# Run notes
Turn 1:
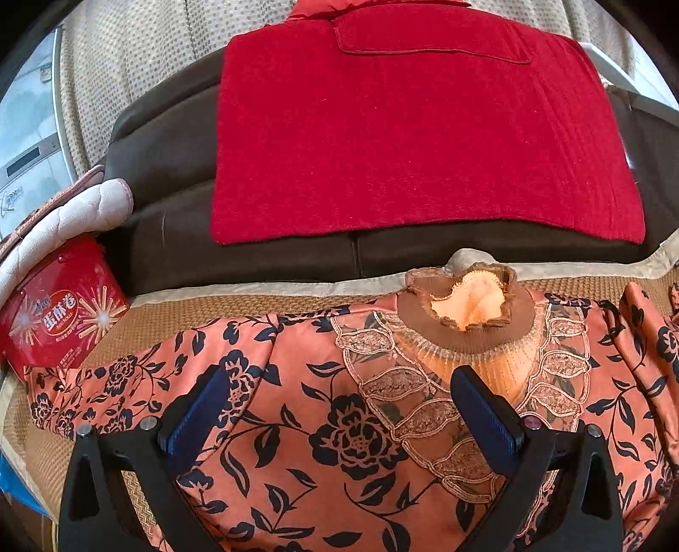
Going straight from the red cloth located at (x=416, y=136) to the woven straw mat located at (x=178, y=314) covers 40.5 cm.
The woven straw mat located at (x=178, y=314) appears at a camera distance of 31.6 cm.
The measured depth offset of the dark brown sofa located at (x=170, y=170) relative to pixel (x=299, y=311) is 10.4 cm.
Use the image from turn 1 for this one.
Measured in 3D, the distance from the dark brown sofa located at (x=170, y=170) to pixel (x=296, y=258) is 32.6 cm.
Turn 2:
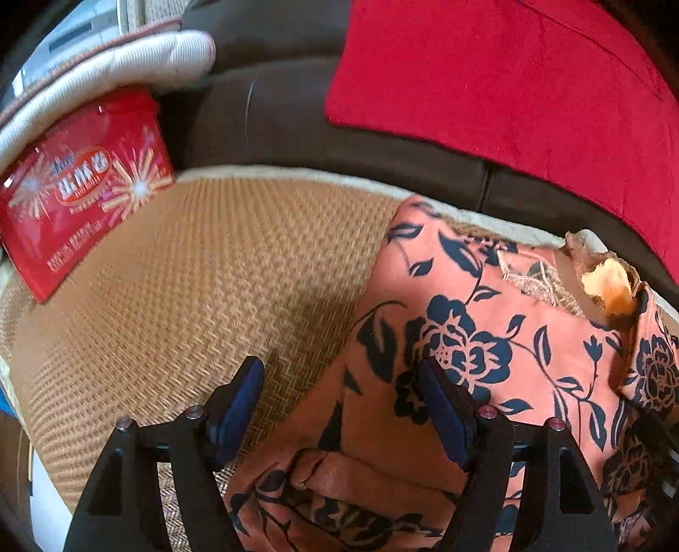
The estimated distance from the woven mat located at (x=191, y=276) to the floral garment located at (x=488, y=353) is 21.4 cm.
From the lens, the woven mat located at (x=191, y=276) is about 18.0 cm away.
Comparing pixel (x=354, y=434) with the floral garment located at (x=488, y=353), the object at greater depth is the floral garment located at (x=488, y=353).
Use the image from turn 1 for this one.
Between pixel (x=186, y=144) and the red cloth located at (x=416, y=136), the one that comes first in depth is the red cloth located at (x=416, y=136).
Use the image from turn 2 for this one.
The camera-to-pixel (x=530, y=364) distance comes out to 12.8 cm.
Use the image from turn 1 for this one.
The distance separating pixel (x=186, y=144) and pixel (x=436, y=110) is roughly 42.1 cm.
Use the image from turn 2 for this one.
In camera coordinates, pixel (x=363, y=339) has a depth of 12.4 cm.
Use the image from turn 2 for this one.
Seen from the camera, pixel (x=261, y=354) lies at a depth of 14.4 cm.
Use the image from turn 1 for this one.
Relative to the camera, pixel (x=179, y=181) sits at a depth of 39.4 cm.
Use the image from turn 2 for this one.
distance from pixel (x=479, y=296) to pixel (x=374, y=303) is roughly 7.8 cm
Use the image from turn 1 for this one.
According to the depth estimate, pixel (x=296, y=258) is 35.6 cm from the camera.
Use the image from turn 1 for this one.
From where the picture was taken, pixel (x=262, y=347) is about 22.0 cm away.
